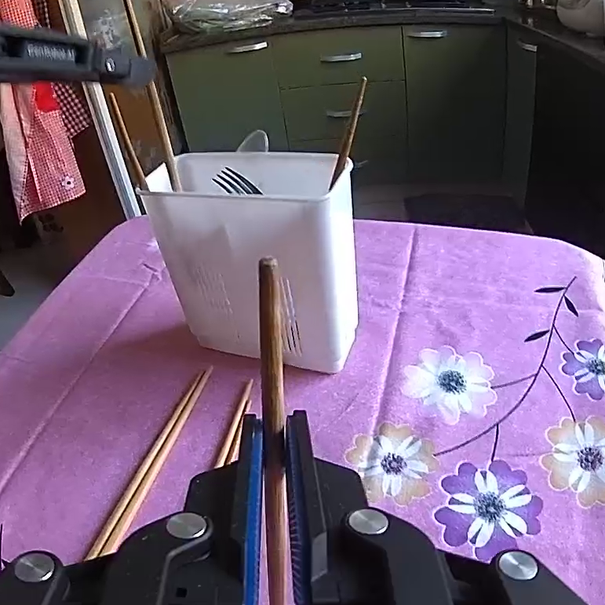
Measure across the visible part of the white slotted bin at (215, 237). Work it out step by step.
True size ≈ 16.0 cm
Edges: (249, 153), (249, 356)
Apparent size = 356 − 153 = 203 px
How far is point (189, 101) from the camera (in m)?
1.72
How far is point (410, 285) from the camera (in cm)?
43.6
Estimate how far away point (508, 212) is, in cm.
170.1
